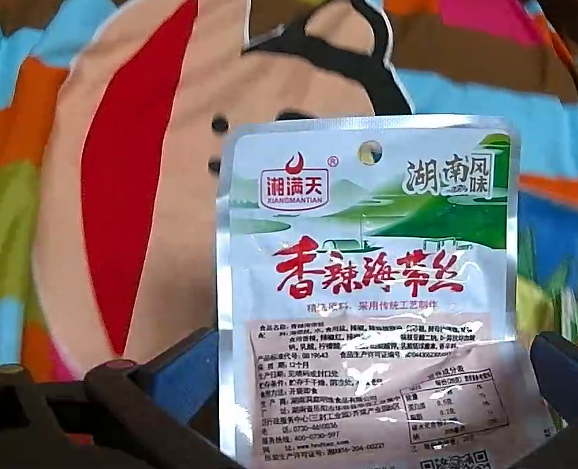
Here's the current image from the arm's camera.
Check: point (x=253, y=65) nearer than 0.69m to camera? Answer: yep
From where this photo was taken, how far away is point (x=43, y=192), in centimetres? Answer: It's roughly 27.1cm from the lens.
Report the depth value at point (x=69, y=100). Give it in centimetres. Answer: Its depth is about 30.2cm.
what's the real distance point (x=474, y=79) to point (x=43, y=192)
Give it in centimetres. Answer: Close to 38.5cm.
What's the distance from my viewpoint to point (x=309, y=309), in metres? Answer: Close to 0.145m.
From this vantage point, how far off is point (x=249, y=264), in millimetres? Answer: Somewhere near 153mm.
